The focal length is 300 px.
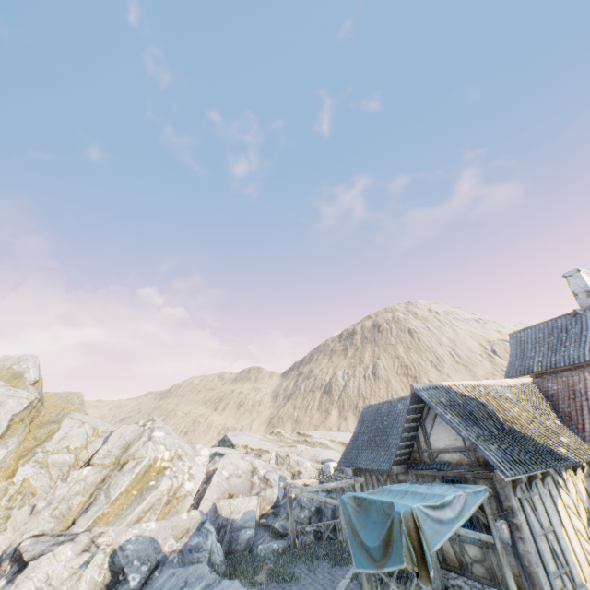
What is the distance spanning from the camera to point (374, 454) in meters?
14.7

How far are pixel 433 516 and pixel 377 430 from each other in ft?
27.4

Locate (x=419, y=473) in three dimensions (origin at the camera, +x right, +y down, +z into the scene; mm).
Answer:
(4896, 6992, 11562)

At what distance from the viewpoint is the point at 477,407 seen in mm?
11281

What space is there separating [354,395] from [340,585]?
66.6 m

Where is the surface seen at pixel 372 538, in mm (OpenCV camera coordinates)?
(2240, 7013, 8484)

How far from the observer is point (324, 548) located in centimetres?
1434

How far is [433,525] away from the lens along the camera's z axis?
776 cm

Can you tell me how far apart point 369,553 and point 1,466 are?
18.7m

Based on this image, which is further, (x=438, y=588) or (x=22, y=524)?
(x=22, y=524)

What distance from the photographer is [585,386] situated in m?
12.3

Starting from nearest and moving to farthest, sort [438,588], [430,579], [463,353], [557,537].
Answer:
[430,579] → [557,537] → [438,588] → [463,353]

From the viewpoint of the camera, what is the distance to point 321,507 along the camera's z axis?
17641 mm

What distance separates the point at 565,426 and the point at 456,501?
279 inches

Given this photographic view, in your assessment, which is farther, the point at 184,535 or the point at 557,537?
the point at 184,535

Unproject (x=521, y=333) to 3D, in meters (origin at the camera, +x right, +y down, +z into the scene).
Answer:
(15.25, 2.58, 19.88)

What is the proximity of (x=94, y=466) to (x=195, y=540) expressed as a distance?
323 inches

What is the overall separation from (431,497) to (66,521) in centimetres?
1722

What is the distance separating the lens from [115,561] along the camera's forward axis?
12.5 m

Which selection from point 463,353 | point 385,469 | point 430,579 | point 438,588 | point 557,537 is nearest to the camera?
point 430,579

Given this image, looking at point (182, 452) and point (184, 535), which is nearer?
point (184, 535)

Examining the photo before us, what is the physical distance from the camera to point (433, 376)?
232 ft

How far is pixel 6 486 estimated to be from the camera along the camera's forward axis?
15.0 meters
